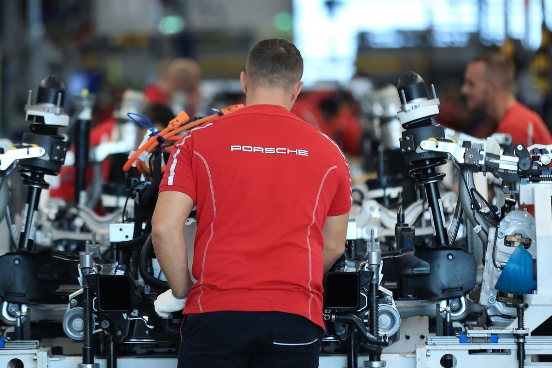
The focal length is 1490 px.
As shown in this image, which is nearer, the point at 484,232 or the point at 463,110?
the point at 484,232

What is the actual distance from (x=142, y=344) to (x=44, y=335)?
1459 millimetres

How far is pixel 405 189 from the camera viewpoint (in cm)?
1206

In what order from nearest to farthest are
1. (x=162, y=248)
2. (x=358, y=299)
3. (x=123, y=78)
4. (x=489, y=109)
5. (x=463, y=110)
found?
(x=162, y=248), (x=358, y=299), (x=489, y=109), (x=463, y=110), (x=123, y=78)

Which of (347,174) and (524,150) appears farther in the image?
(524,150)

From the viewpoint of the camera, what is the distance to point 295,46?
20.9 feet

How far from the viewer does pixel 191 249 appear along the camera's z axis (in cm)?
726

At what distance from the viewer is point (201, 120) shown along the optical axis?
26.2 feet

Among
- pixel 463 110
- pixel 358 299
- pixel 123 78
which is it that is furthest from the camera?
pixel 123 78

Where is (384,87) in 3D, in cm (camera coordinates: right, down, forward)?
(117, -103, 1598)

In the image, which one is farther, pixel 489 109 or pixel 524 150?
pixel 489 109

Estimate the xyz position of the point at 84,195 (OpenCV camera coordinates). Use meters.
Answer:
(-1.56, 0.09, 12.16)

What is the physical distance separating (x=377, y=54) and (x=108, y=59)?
7.32 meters

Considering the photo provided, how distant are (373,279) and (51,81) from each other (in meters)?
2.52

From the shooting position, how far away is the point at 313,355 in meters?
5.65

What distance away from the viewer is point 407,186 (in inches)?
477

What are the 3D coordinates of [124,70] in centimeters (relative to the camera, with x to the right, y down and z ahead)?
(-406, -304, 3987)

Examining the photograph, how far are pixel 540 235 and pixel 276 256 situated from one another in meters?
2.22

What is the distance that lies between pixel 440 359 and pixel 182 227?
2.54m

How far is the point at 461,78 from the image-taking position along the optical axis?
1567 inches

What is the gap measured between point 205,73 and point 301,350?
37693 millimetres

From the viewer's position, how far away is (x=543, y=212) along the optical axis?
7387 millimetres

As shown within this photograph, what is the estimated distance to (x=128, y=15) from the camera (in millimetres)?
28500
